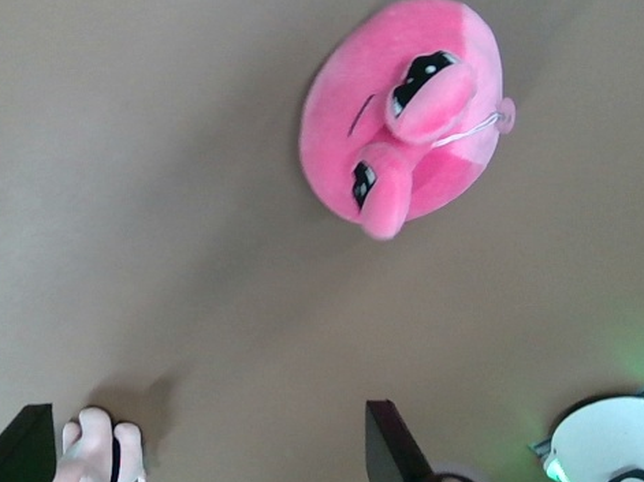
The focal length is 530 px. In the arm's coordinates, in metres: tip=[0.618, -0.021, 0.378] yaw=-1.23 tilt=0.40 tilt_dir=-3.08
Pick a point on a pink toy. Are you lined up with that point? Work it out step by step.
Pink toy: at (408, 112)
Spot straight below the gripper: (275, 86)
Offset right in the picture: about 0.090 m
Offset up in the picture: about 0.033 m, after correcting for the viewing angle (in raw pixels, the point is below the landing spot)
Picture right, in the arm's axes = (cos(yaw), sin(yaw)) = (cos(-1.23), sin(-1.23)) = (0.334, -0.942)
Picture up, in the arm's axes = (-sin(yaw), cos(yaw)) = (0.942, 0.334)
Move = offset right * picture right + offset up * picture up = 0.090 * (0.334, -0.942) + 0.033 * (0.942, 0.334) = (0.061, -0.074) m
New position = tip + move = (0.618, -0.021) + (0.061, -0.074) = (0.679, -0.095) m
Distance to move = sqrt(0.061^2 + (-0.074)^2) = 0.096 m
Lined up (within 0.02 m)? 0.096 >= 0.02, so no
